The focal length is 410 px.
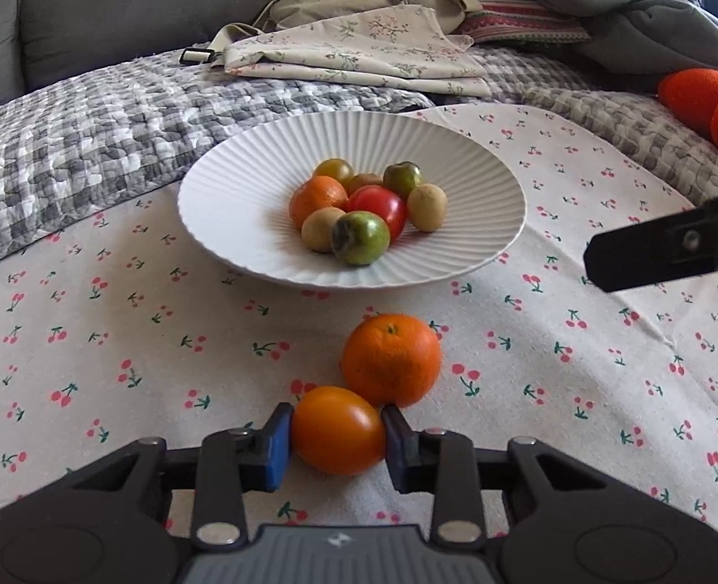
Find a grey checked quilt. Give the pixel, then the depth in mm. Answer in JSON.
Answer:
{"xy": [42, 156], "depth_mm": 262}

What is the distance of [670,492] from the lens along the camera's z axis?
137 mm

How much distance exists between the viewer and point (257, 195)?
26.5 centimetres

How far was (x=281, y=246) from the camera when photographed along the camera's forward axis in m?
0.23

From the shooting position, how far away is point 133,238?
258 mm

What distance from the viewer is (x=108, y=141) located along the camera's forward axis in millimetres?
287

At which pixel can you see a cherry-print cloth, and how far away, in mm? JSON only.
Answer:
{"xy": [97, 360], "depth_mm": 186}

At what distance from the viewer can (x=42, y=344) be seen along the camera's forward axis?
7.49 inches

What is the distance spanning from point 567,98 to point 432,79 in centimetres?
17.0

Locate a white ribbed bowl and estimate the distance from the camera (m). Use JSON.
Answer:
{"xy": [234, 167], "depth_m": 0.271}

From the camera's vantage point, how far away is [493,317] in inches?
8.52

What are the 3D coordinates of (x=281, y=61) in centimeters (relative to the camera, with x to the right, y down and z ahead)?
(-7.6, -23.8, 37.0)

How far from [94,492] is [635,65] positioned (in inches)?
30.05

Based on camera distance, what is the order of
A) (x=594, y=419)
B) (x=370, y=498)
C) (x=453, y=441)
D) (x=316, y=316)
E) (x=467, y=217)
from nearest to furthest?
1. (x=453, y=441)
2. (x=370, y=498)
3. (x=594, y=419)
4. (x=316, y=316)
5. (x=467, y=217)

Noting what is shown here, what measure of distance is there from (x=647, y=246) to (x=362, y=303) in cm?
14.8

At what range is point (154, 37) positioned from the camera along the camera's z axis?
58.4 centimetres

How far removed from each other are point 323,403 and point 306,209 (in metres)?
0.14

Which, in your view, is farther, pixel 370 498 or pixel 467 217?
pixel 467 217

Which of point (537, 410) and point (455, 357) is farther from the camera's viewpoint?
point (455, 357)

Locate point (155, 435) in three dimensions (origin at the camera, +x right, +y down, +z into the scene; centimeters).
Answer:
(-9.1, 6.3, 15.9)

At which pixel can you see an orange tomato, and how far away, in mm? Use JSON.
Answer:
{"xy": [338, 440], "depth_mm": 128}
